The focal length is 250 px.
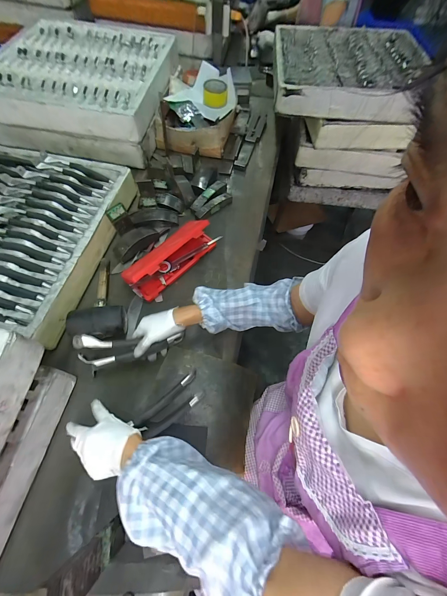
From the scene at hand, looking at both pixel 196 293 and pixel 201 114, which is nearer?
pixel 196 293

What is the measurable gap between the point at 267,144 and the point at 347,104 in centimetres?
29.2

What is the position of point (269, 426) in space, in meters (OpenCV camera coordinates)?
(0.093, 0.260, 0.507)

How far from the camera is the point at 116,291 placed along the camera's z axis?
2.225 ft

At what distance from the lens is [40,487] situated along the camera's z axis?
46.8 centimetres

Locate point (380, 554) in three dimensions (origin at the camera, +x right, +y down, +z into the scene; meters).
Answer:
(0.120, 0.196, 0.192)

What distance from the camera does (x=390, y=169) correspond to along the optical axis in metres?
1.037

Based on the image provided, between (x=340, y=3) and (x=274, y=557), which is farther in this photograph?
(x=340, y=3)

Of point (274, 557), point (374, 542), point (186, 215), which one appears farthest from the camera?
point (186, 215)

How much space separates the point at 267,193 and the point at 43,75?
2.711ft

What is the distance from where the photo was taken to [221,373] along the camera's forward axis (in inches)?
22.26

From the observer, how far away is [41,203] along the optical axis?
2.179ft

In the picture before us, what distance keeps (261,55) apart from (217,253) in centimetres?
148.3

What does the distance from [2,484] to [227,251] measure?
26.02 inches

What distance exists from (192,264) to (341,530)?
1.903ft

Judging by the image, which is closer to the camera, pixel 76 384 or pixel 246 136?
pixel 76 384

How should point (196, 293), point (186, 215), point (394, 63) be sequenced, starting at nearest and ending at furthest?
point (196, 293), point (186, 215), point (394, 63)

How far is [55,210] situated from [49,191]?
0.197ft

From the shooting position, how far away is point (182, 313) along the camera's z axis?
0.497m

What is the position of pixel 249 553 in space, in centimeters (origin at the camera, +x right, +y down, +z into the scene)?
(2.6, 25.8, 25.3)

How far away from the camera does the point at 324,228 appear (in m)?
1.740

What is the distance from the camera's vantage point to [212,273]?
68.5cm

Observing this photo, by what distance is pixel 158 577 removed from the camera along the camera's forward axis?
410 mm
